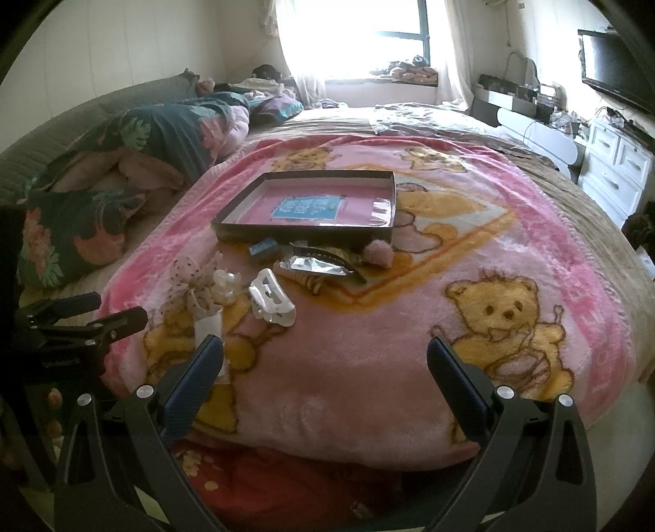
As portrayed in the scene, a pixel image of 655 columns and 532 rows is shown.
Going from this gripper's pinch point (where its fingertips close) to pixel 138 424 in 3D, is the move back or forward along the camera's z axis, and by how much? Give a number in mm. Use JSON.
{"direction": "back", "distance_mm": 79}

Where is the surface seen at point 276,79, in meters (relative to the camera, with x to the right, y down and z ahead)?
(-0.542, -2.103, 2.170)

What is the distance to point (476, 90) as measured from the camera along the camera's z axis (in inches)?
73.83

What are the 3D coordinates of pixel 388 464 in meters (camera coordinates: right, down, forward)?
(0.065, 0.200, 0.194)

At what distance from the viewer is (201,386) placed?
87mm

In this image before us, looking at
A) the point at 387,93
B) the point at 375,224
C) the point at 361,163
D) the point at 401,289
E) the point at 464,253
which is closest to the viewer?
the point at 401,289

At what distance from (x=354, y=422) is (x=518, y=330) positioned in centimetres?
21.5

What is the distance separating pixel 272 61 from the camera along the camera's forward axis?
207.9 cm

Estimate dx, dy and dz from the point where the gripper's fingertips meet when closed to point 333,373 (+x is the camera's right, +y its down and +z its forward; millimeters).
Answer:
(7, 65, 100)

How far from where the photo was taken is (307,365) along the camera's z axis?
0.779 ft

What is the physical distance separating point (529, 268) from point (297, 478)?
0.430 m

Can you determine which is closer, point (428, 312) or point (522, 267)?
point (428, 312)

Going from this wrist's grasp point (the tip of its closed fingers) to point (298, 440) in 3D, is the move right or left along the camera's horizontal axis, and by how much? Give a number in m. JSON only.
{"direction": "left", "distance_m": 0.028}

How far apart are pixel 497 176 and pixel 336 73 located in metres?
2.780

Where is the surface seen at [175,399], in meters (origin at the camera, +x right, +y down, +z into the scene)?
(-0.052, 0.046, 0.068)

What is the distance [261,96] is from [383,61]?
1663 millimetres

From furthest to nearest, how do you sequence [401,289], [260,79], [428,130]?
[260,79] → [428,130] → [401,289]

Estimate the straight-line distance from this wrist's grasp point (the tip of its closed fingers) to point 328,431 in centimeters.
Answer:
14.1

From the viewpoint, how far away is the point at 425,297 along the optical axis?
28.1cm

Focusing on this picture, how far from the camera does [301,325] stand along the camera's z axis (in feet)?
0.885

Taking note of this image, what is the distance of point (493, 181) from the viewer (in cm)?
50.5

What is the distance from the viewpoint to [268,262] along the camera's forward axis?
357 millimetres

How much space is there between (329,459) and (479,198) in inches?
21.28

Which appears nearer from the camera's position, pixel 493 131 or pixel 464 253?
pixel 464 253

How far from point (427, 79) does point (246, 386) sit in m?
3.200

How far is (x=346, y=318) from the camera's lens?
0.890 ft

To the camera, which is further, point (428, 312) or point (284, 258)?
point (284, 258)
